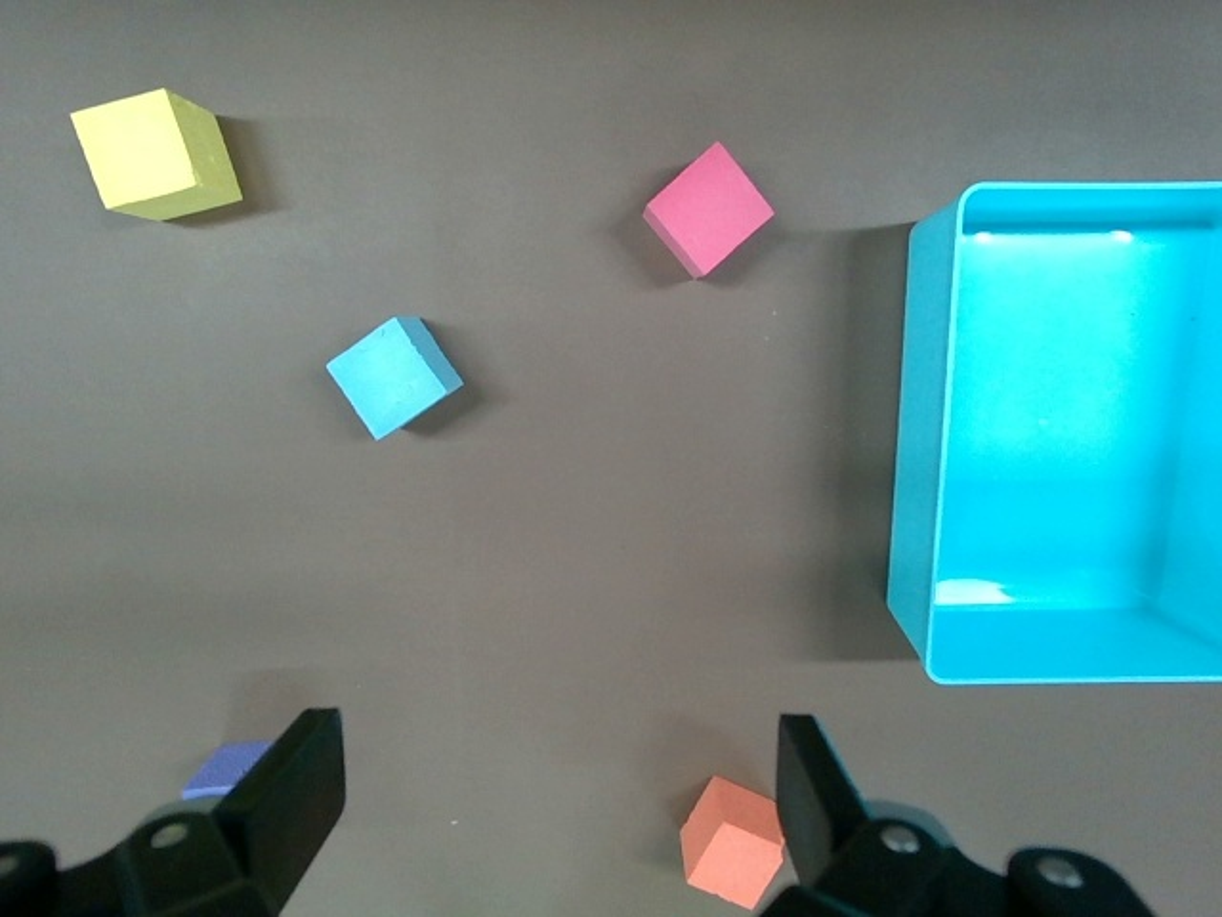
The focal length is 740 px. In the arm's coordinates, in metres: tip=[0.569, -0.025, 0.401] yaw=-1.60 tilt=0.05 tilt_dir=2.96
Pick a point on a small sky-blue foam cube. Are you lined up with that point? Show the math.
Small sky-blue foam cube: pixel (392, 373)
Going straight down, the gripper lands at: (600, 451)
Offset right in the image ≈ -0.137 m
Offset up in the image ≈ 0.064 m
Image right, in the arm's axes = (cos(yaw), sin(yaw)) = (cos(-1.60), sin(-1.60)) = (-0.029, -1.000)
Image up, in the arm's axes = (-sin(yaw), cos(yaw)) = (1.000, -0.029)
Move = offset right × image right + offset up × image up = -0.137 × (-0.029, -1.000) + 0.064 × (1.000, -0.029) = (0.068, 0.135) m
Target = tip + move = (0.569, -0.025) + (0.068, 0.135) = (0.637, 0.110) m
Length of the move = √(0.068² + 0.135²) = 0.151 m
Lined up (within 0.02 m)? 0.151 ≥ 0.02, so no
